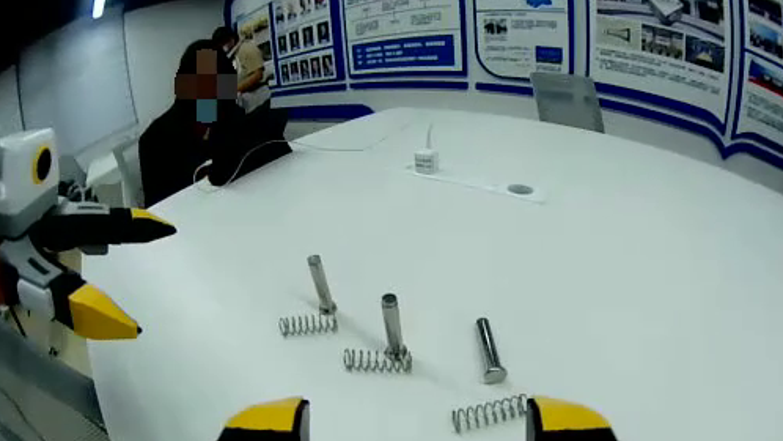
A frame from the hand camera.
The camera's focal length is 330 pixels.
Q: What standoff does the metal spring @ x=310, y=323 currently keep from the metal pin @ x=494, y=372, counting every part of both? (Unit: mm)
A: 121 mm
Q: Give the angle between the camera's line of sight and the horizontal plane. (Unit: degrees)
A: 28 deg
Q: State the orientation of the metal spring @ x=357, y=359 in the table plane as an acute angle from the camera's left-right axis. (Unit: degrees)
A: 6 deg
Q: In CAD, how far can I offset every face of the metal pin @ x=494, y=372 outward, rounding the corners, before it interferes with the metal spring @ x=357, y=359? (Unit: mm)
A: 53 mm
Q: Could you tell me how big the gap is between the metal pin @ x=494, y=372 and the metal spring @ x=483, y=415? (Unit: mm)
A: 15 mm
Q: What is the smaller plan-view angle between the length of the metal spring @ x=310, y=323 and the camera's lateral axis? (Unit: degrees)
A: 3 deg
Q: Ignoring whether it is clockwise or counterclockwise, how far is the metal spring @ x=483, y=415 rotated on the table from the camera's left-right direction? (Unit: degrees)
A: 6 deg
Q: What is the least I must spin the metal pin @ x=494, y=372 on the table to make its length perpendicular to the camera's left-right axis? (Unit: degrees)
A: 1 deg
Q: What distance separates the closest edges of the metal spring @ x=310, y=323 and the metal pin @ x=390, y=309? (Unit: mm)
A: 57 mm
